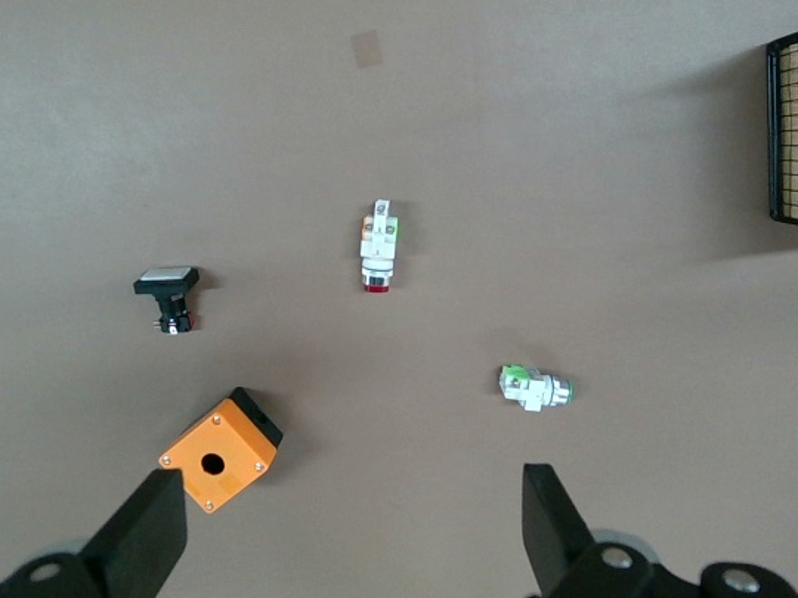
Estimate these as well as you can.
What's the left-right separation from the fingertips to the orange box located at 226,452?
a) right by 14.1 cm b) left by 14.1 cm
b
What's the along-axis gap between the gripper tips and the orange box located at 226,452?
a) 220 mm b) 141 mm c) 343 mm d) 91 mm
c
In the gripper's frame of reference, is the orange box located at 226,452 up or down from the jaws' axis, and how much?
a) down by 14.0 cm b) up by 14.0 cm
a
